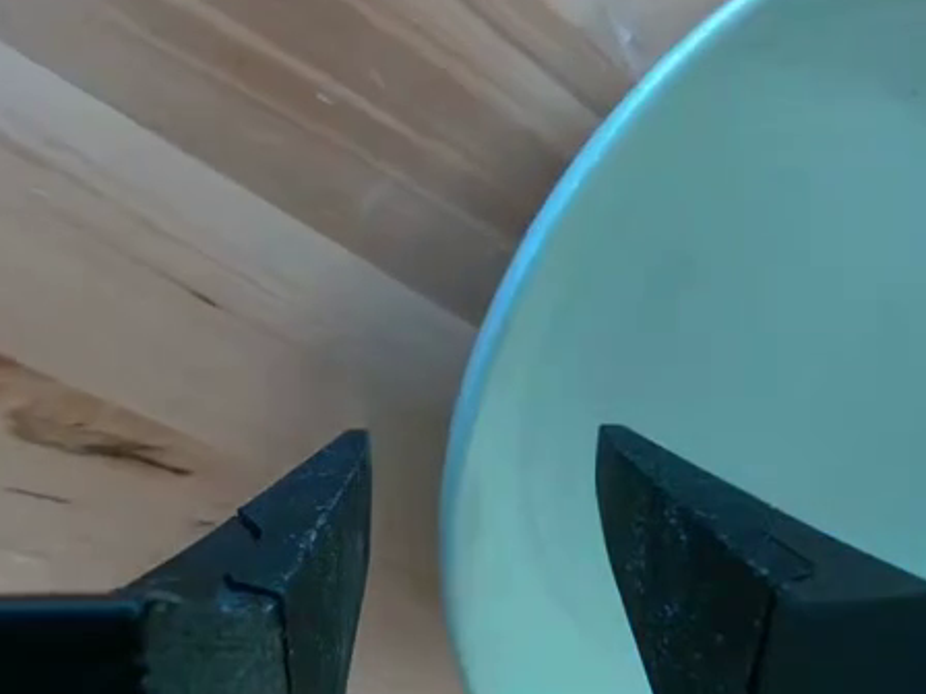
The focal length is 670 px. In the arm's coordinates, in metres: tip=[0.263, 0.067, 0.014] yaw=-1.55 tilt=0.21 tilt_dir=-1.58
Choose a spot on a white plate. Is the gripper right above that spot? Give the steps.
White plate: at (782, 300)
Going straight down, the gripper lands at: (449, 386)
Gap right in the picture ≈ 0.071 m
Gap up in the picture ≈ 0.015 m
Picture right, in the arm's axes = (cos(yaw), sin(yaw)) = (cos(-1.55), sin(-1.55)) = (0.021, -1.000)
Picture up, in the arm's axes = (-sin(yaw), cos(yaw)) = (1.000, 0.021)
Move = gap right × picture right + gap up × picture up = 0.071 × (0.021, -1.000) + 0.015 × (1.000, 0.021) = (0.016, -0.071) m
New position = tip + move = (0.263, 0.067) + (0.016, -0.071) = (0.279, -0.004) m
Length of the move = √(0.016² + (-0.071)²) = 0.073 m
Lined up (within 0.02 m)? 0.073 ≥ 0.02, so no
